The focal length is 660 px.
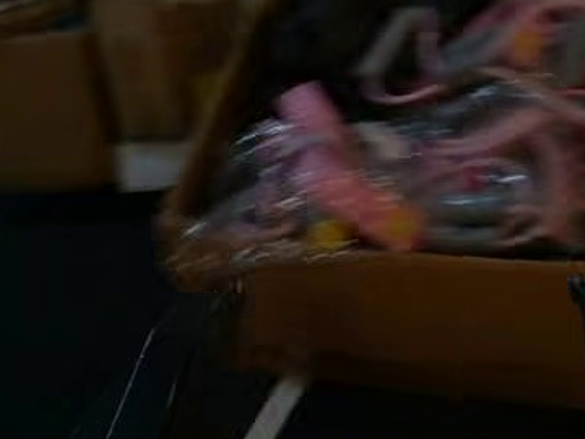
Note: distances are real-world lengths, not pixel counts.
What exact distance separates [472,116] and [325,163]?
7.73 inches

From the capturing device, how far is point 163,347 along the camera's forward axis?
0.271 feet

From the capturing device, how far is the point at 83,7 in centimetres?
103.6

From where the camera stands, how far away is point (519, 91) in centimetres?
66.8

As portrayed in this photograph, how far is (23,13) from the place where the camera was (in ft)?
3.279

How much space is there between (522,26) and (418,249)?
260 mm

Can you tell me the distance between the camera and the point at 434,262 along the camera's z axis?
60.9 centimetres

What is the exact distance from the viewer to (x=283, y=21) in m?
0.830

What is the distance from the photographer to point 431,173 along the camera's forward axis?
0.680 meters

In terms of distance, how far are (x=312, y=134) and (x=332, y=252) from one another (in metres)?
0.132

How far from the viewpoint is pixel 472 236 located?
622 millimetres

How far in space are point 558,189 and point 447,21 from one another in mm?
264

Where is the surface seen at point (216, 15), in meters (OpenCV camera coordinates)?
(-0.115, -0.317, 1.034)

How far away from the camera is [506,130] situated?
65.2 centimetres

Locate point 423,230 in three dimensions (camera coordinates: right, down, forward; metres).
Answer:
(0.126, 0.010, 0.623)

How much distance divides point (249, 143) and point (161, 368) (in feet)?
2.179

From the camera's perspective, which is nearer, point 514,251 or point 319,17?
point 514,251

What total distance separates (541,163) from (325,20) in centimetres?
30.9

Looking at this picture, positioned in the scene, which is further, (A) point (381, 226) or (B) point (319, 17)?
(B) point (319, 17)

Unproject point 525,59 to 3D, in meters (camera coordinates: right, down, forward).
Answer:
(0.243, -0.167, 0.663)
